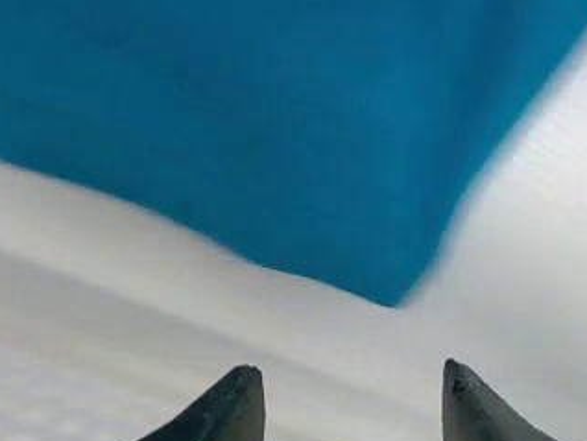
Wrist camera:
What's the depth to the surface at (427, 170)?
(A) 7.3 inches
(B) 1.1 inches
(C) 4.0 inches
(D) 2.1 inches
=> A
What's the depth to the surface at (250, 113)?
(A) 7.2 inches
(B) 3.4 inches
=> A
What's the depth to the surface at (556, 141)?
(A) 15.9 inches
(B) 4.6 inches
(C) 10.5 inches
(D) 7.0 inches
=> D
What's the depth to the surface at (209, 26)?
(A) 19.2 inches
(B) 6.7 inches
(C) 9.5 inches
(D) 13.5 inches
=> B
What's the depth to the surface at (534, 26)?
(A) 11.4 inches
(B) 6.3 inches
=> B
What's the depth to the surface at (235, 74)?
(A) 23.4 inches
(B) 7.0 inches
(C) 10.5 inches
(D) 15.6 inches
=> B
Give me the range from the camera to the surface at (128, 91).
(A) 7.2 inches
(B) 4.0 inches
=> A
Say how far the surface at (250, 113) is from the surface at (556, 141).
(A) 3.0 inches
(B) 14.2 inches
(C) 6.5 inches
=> A
